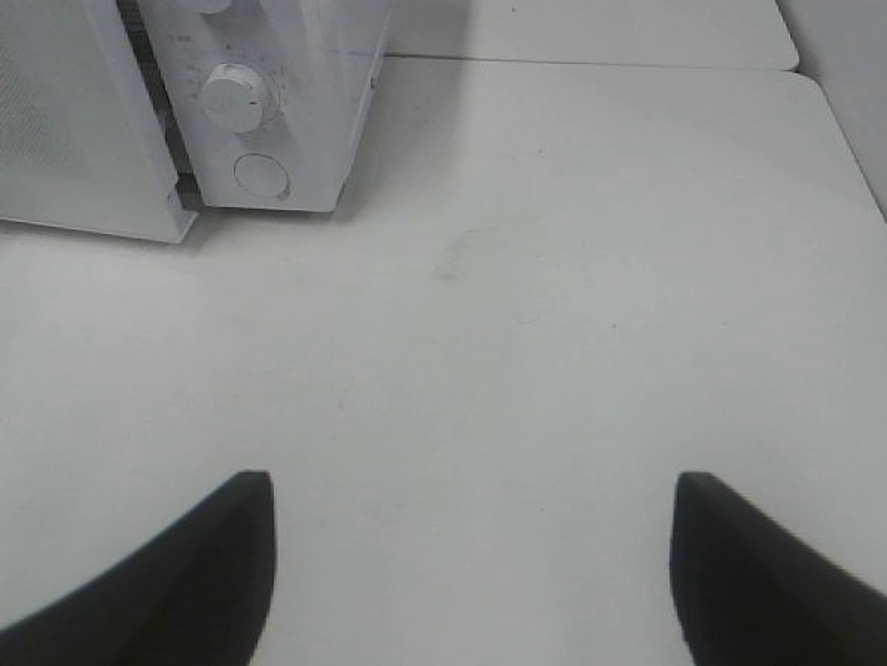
Scanning this image left to right, as in English, would you reach the round button at (262,178) before or after the centre?
Answer: before
Taking min over x of the image's centre point and the round button at (262,178), which would be picked, the object or the centre?
Answer: the object
